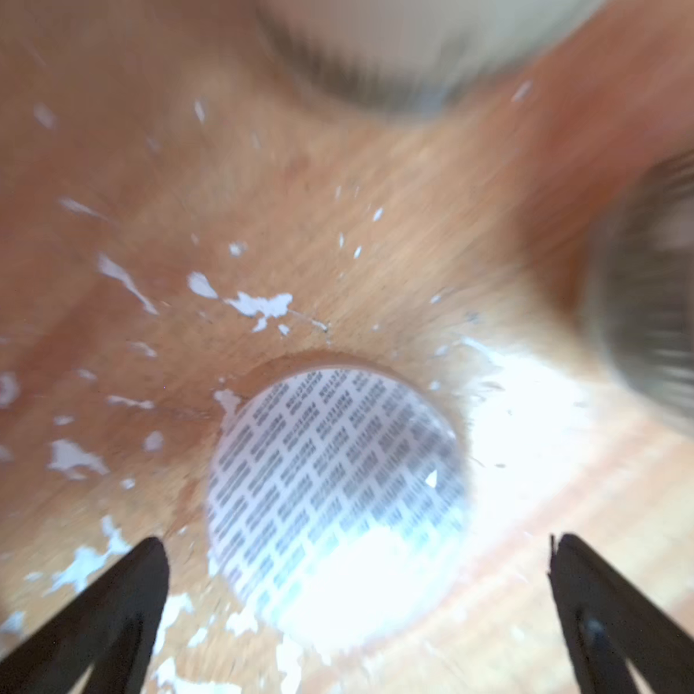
how far ahead along the gripper direction is the dotted lid located at (x=334, y=480)
(Unit: mm) No need to be exact. Say it as you would aloud.
twenty-eight millimetres
left/right distance from the fingertips to the dotted lid located at (x=334, y=480)
(Unit: mm) No need to be exact. Say it as you would aloud.
six millimetres to the left
